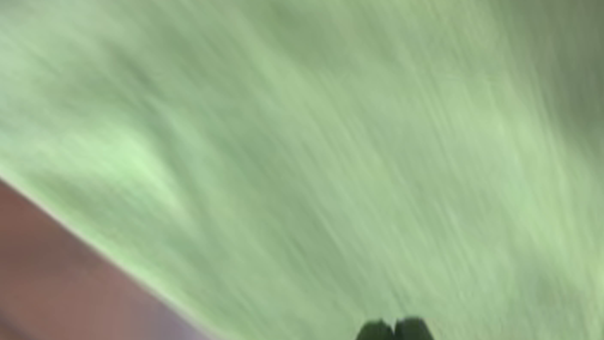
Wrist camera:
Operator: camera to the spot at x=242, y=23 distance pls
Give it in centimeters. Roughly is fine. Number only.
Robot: 19
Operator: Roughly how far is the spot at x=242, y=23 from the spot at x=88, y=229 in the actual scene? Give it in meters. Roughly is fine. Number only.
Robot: 0.11
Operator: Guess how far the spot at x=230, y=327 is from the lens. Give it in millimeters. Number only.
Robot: 219
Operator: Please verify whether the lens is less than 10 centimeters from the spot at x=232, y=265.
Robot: no
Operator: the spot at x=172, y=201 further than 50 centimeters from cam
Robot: no
